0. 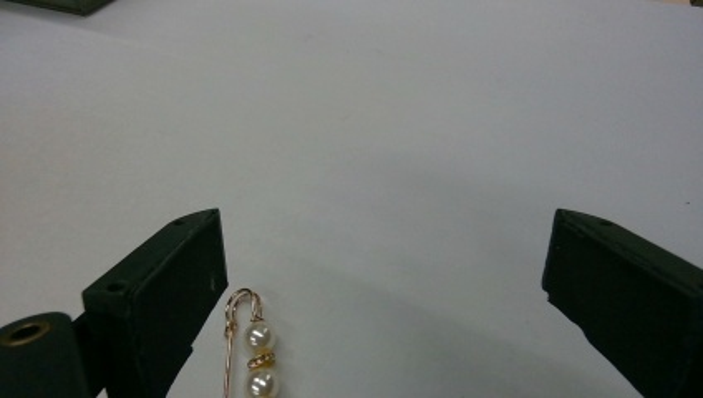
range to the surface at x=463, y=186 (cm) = 17.8
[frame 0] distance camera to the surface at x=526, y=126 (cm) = 20.3
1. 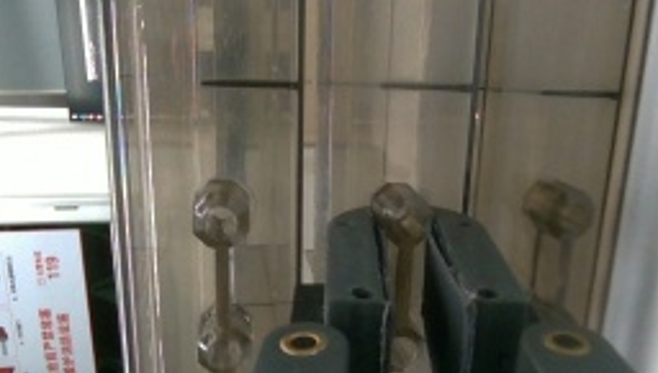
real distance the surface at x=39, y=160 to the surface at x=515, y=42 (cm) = 138.2
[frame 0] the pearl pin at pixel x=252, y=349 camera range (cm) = 13.3
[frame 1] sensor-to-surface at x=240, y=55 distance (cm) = 9.8
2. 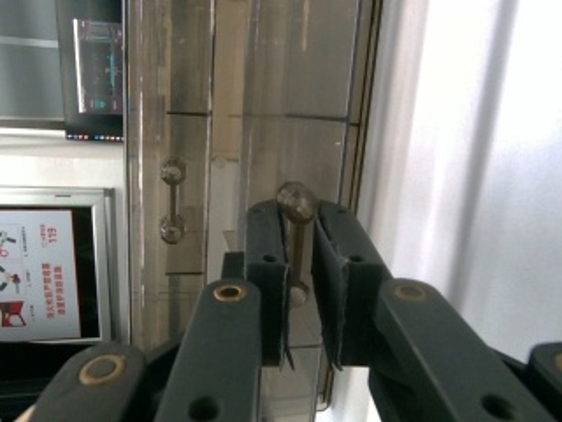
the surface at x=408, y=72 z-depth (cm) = 14.8
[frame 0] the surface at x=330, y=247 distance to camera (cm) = 15.9
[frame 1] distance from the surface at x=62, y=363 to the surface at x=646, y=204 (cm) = 150.0
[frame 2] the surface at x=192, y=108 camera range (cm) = 15.3
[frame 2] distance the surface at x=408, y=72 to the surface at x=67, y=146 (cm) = 160.0
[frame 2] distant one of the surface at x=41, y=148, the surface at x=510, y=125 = surface at x=41, y=148
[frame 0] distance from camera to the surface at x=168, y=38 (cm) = 27.8
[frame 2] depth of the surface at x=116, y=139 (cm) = 164.5
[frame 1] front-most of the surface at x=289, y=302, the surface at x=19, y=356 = surface at x=289, y=302
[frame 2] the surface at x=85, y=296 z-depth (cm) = 137.3
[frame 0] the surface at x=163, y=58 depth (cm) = 26.1
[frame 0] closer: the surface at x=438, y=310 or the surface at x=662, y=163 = surface at x=438, y=310
